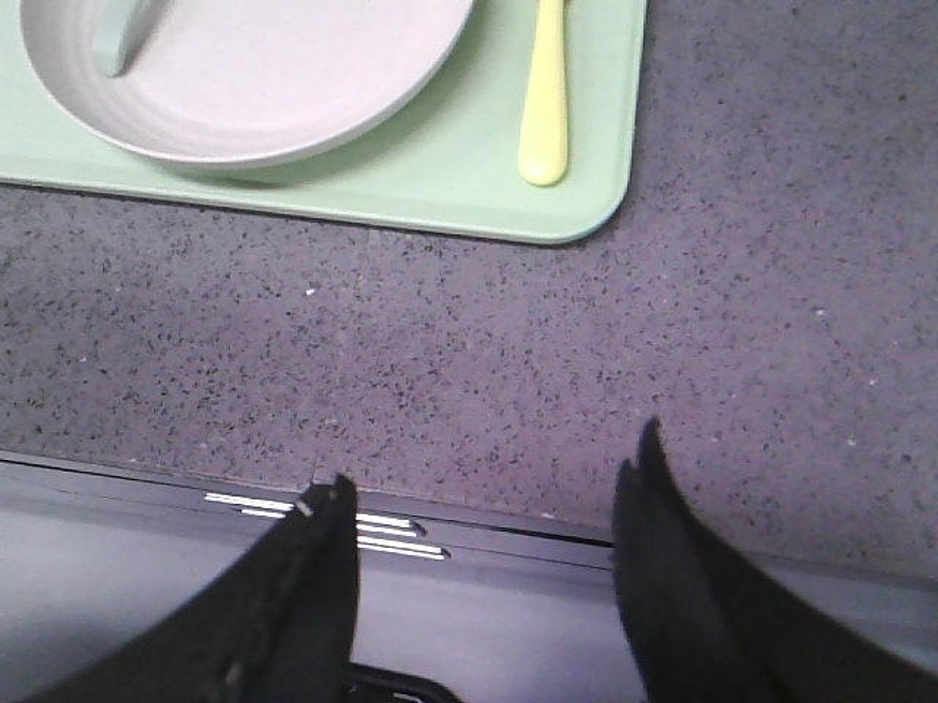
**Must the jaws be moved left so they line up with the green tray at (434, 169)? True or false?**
True.

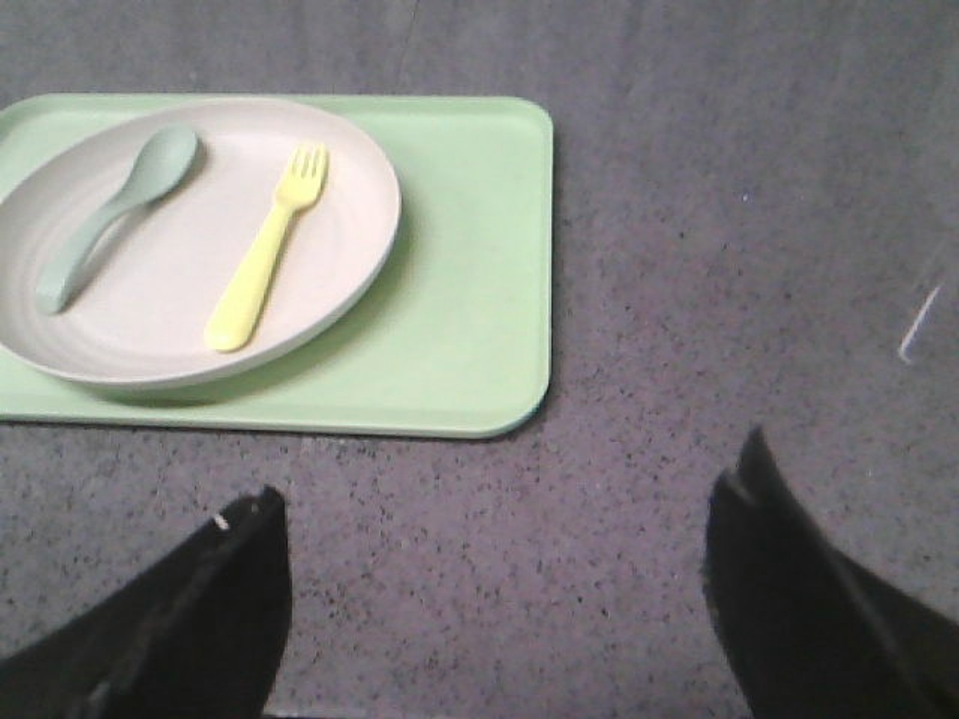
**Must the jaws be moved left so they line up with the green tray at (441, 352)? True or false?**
True.

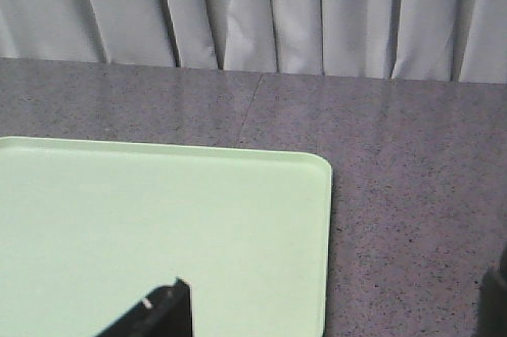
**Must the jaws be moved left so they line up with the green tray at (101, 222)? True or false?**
True.

